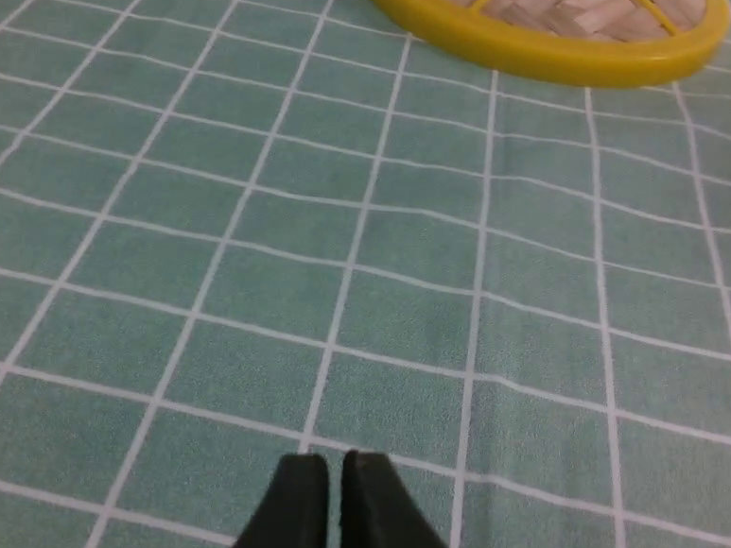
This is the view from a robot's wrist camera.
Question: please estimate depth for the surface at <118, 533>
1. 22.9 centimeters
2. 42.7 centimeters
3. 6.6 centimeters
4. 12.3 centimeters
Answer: 1

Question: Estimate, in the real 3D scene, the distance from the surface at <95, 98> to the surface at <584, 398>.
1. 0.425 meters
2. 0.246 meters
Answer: 2

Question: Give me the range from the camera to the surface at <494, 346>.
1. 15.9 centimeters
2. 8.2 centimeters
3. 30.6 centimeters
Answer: 3

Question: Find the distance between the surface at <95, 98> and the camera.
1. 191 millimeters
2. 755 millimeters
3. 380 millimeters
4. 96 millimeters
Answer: 3

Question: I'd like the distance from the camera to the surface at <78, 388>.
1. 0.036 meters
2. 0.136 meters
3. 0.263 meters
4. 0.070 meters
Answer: 3

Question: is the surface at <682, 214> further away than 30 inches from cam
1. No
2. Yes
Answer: 1

